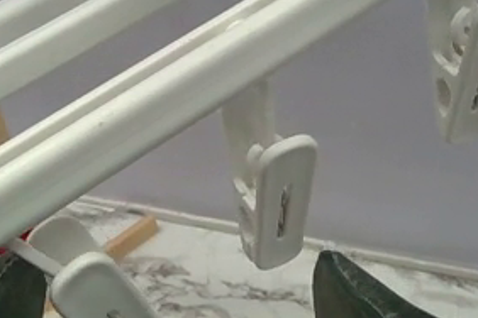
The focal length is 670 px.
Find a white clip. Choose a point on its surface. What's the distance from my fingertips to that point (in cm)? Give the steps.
Where the fingertips would meet: at (174, 267), depth ≈ 14.9 cm
White clip: at (272, 166), depth ≈ 14.7 cm
Ahead = object depth - fingertip depth = 14.7 - 14.9 = -0.2 cm
Right of the fingertips ≈ 2.2 cm
Down from the fingertips ≈ -2.3 cm
Straight-line distance = sqrt(ahead^2 + right^2 + down^2) = sqrt((-0.2)^2 + 2.2^2 + (-2.3)^2) = 3.2 cm
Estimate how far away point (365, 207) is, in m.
0.710
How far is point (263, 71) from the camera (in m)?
0.132
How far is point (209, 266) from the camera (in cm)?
76.8
